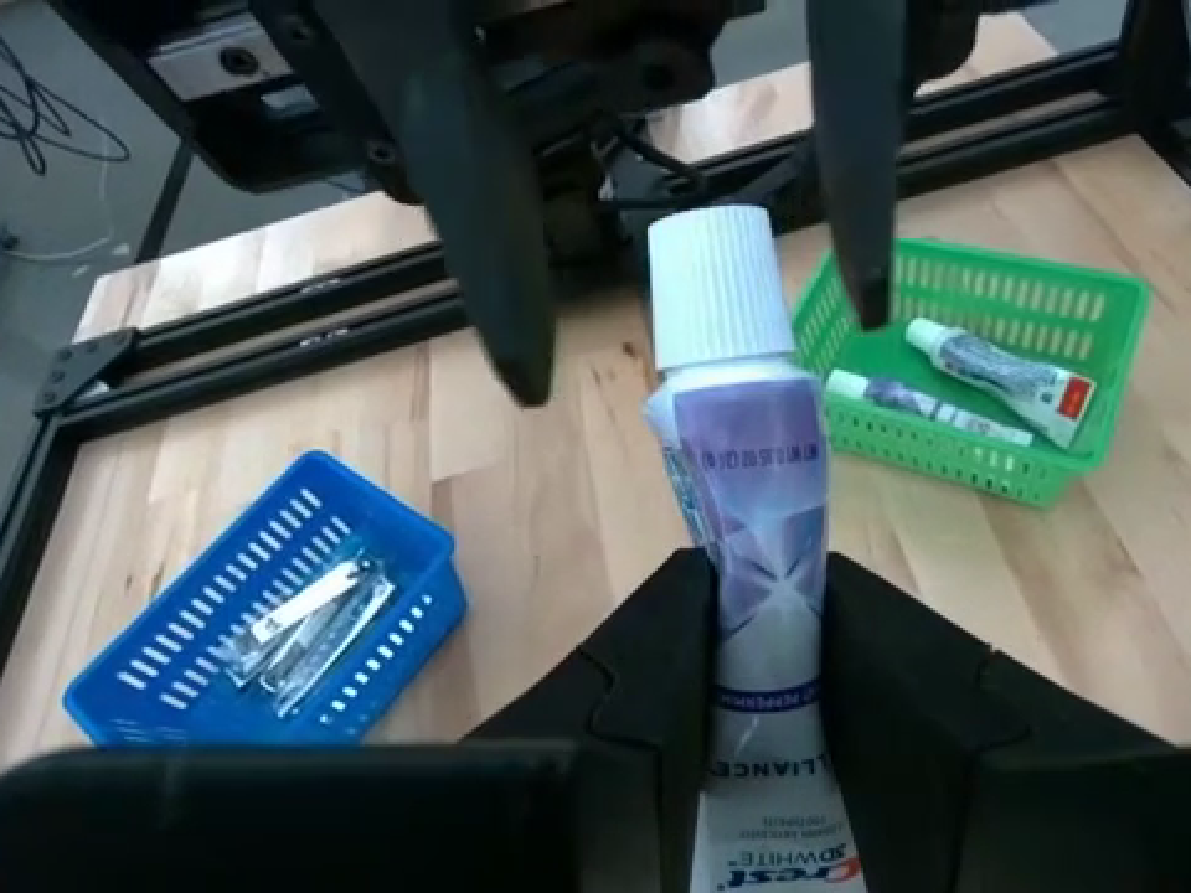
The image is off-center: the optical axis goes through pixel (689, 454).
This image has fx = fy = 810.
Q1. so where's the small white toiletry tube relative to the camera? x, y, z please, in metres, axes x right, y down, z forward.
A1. (0.005, 0.001, 0.088)

